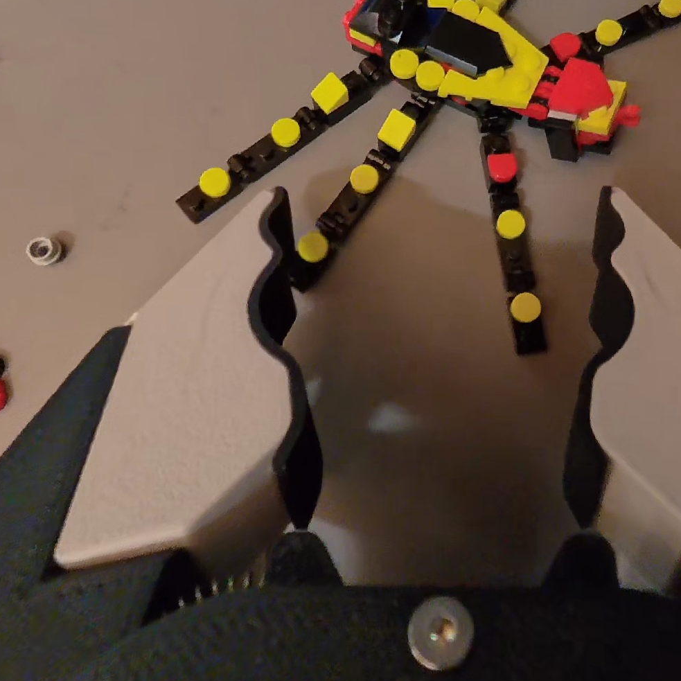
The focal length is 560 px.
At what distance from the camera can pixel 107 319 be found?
16.7 centimetres

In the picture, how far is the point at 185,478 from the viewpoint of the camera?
2.99 inches

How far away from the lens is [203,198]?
16.3 cm

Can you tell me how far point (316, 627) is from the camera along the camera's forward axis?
5.7 cm

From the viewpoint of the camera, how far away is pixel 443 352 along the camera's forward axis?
0.505 ft

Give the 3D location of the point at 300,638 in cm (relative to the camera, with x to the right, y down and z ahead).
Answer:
(-0.2, 2.6, 5.6)

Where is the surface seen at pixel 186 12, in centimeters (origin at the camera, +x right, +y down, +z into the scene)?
(-4.8, -10.6, 17.7)

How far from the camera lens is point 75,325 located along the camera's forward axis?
16.7 centimetres

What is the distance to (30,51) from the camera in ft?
0.592

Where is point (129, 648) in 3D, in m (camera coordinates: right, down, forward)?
(-0.017, 0.026, 0.059)

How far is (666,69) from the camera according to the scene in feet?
0.506

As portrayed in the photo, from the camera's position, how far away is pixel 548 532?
0.145 m
